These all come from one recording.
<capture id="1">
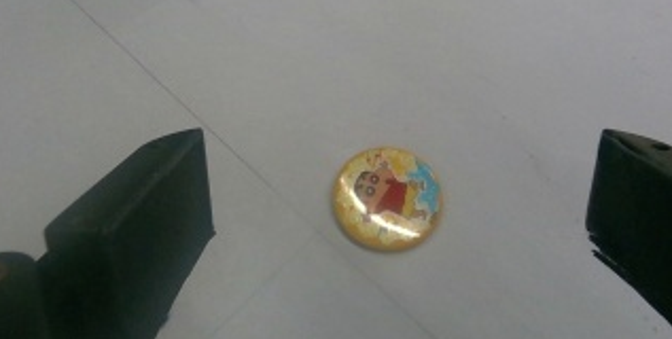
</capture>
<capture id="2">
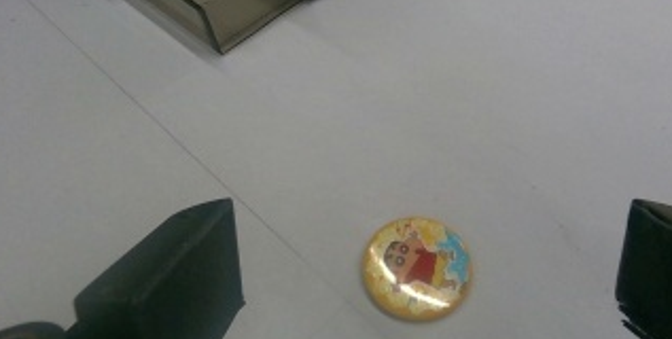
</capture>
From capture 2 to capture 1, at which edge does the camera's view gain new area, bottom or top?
Bottom.

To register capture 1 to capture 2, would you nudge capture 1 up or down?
Down.

